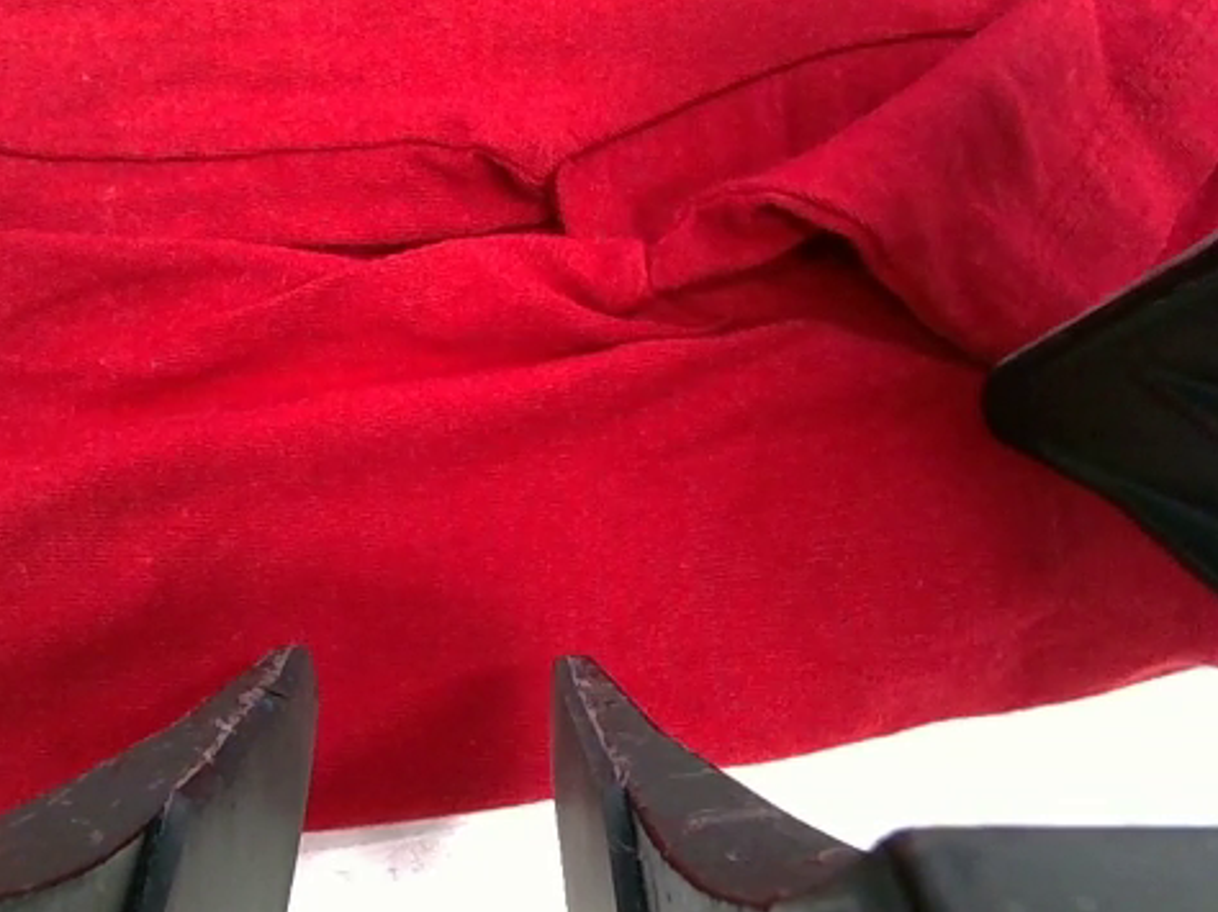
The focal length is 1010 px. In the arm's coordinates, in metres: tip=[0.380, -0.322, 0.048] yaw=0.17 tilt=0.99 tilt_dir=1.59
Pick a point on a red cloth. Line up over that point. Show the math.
Red cloth: at (445, 314)
Going straight down, the gripper lands at: (402, 672)
Offset right in the picture: about 0.006 m
Offset up in the picture: about 0.060 m
Picture right, in the arm's axes = (cos(yaw), sin(yaw)) = (cos(0.17), sin(0.17)) = (0.986, 0.169)
Picture up, in the arm's axes = (-sin(yaw), cos(yaw)) = (-0.169, 0.986)
Move = offset right * picture right + offset up * picture up = 0.006 * (0.986, 0.169) + 0.060 * (-0.169, 0.986) = (-0.004, 0.060) m
Goal = tip + move = (0.380, -0.322) + (-0.004, 0.060) = (0.376, -0.262) m
Distance to move = sqrt((-0.004)^2 + 0.060^2) = 0.060 m
Lined up before the move (within 0.02 m)? 0.060 >= 0.02, so no
